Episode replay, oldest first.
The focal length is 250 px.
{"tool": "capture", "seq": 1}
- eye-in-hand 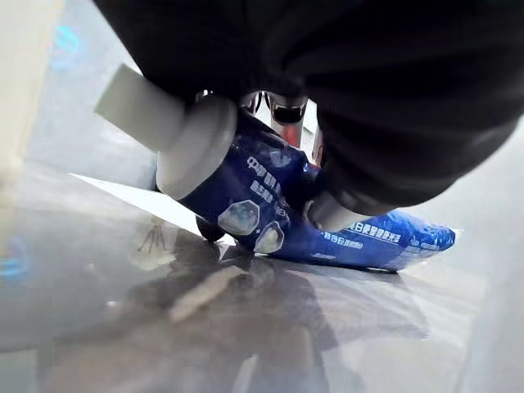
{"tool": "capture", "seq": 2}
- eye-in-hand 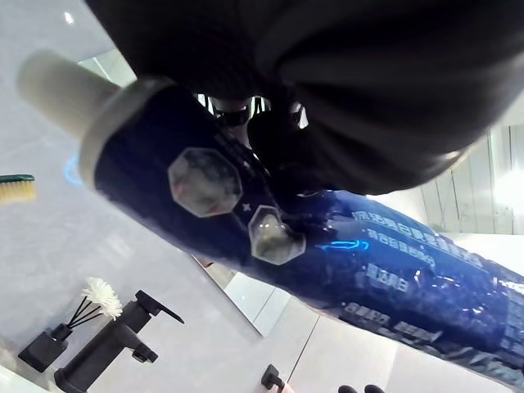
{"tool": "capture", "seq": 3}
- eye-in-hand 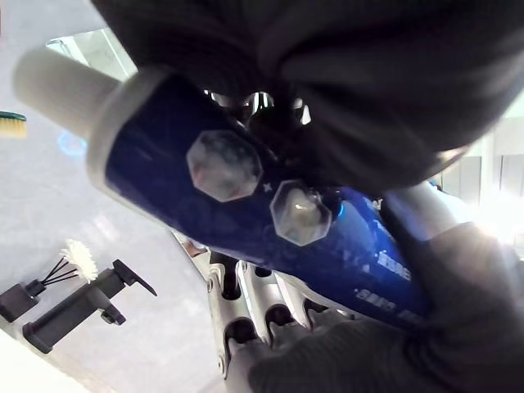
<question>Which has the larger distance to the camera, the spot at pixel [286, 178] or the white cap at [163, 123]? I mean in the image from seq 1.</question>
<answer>the spot at pixel [286, 178]</answer>
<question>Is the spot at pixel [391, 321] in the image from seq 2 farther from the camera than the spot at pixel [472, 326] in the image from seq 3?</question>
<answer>yes</answer>
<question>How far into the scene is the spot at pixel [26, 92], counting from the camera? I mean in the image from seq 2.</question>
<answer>approximately 6.9 cm</answer>
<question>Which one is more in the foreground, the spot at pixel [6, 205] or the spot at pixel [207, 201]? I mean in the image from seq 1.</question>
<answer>the spot at pixel [207, 201]</answer>
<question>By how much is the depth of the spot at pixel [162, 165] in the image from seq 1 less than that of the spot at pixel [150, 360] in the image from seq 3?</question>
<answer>43.3 cm</answer>
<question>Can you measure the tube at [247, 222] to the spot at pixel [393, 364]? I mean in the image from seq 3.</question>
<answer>approximately 6.2 cm</answer>
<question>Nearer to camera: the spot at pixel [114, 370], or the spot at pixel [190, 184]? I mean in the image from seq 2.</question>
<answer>the spot at pixel [190, 184]</answer>
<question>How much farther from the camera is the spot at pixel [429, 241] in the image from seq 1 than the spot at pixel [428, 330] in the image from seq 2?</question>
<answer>5.9 cm</answer>
